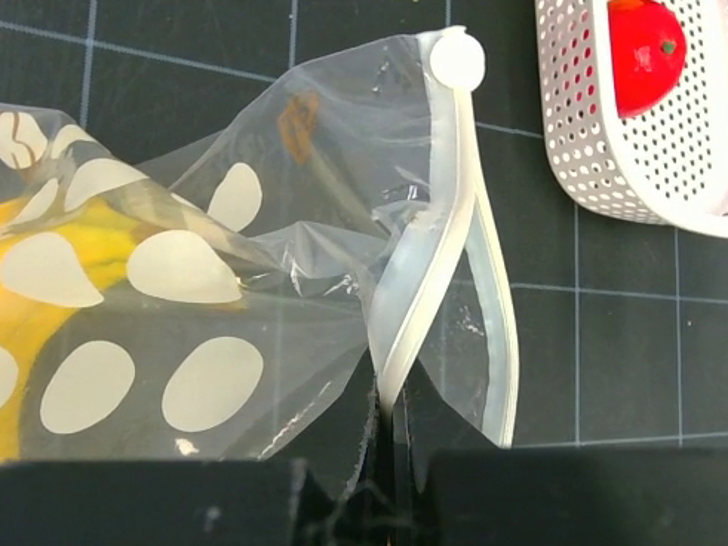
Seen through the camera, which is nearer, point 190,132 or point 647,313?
point 190,132

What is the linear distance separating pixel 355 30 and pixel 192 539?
0.371 meters

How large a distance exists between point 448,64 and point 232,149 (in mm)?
205

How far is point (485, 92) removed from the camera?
1.302 ft

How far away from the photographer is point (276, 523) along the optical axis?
0.113ft

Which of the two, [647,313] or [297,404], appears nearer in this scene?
[297,404]

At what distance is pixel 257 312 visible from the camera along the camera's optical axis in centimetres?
31.1

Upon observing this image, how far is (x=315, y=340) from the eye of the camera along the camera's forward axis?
0.316 meters

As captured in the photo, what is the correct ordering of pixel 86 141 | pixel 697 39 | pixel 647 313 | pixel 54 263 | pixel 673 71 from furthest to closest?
pixel 697 39, pixel 647 313, pixel 673 71, pixel 86 141, pixel 54 263

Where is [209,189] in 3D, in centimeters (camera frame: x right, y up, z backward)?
(-8.3, 4.5, -32.2)

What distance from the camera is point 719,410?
44.7 centimetres

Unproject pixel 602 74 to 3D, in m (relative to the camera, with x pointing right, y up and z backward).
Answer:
(0.134, 0.111, -0.321)

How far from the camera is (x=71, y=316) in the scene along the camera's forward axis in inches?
11.02

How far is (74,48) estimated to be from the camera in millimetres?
306

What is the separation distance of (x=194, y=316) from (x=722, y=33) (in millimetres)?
488

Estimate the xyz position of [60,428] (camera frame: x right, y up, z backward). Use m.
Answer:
(-0.141, -0.072, -0.275)

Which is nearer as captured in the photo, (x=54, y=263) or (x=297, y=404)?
(x=54, y=263)

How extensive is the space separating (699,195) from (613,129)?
0.194 m

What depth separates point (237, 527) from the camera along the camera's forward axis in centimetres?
3.2

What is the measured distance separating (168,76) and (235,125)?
4.2 centimetres

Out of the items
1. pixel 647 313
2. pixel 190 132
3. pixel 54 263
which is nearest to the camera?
pixel 54 263

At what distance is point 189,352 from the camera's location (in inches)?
11.73
